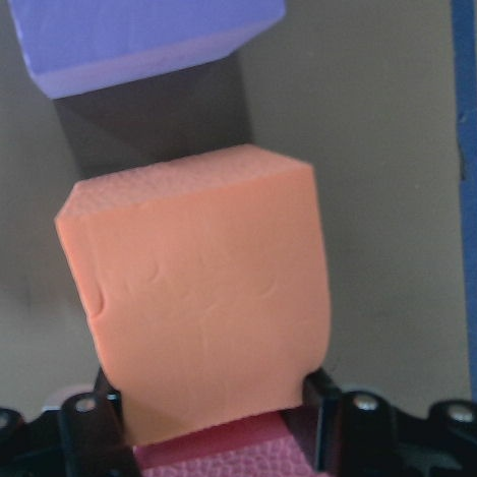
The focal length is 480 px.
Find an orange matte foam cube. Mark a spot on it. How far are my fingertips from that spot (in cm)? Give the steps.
Where the fingertips would meet: pixel (205, 358), depth ≈ 15.9 cm
Orange matte foam cube: pixel (195, 253), depth ≈ 11.5 cm
Forward = object depth − fingertip depth = 11.5 − 15.9 = -4.4 cm
Right of the fingertips ≈ -0.5 cm
Down from the fingertips ≈ -3.6 cm
Total distance = √(forward² + right² + down²) = √((-4.4)² + (-0.5)² + (-3.6)²) = 5.7 cm
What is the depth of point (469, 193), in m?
0.194
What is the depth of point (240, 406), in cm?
12.5
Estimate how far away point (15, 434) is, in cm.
10.4
